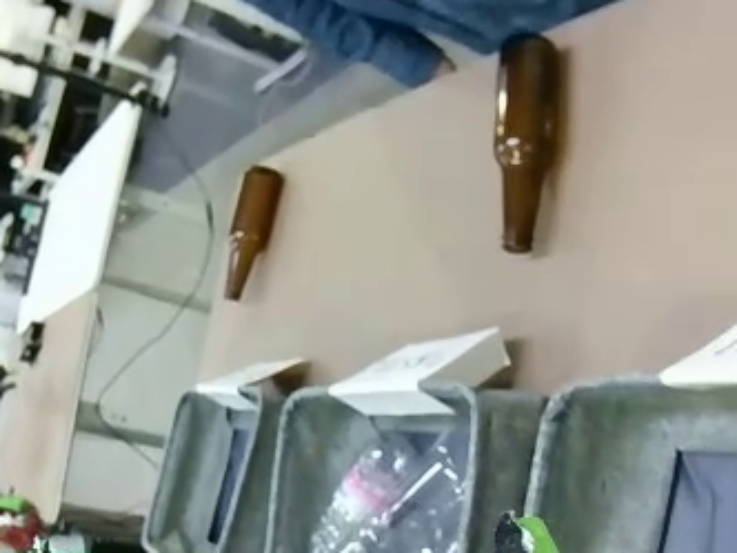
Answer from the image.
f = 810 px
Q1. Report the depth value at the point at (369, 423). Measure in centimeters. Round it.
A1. 71

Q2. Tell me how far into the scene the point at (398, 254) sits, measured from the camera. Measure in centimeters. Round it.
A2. 77

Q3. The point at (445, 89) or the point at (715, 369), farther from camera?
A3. point at (445, 89)

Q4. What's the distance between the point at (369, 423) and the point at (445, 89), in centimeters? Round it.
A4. 32

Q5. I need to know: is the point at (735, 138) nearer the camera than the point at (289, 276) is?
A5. Yes.

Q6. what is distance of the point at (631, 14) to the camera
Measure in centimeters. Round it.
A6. 59

